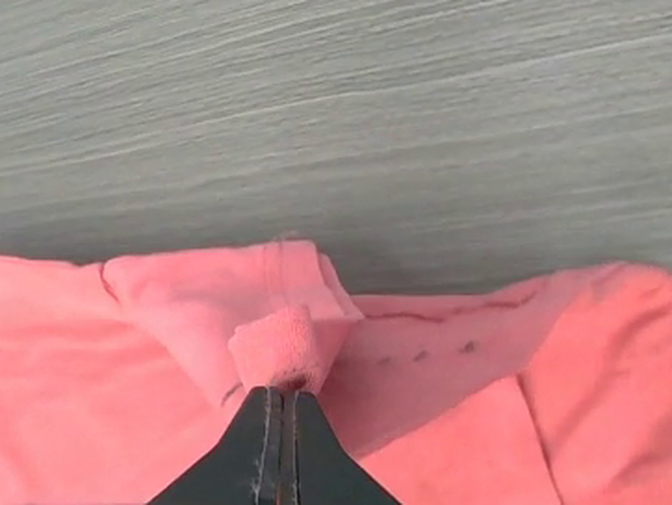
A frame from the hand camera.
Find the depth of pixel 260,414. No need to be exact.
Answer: ~12 cm
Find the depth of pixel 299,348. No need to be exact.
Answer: ~15 cm
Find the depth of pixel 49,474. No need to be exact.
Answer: ~41 cm
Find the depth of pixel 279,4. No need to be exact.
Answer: ~40 cm
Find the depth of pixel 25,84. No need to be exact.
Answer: ~46 cm
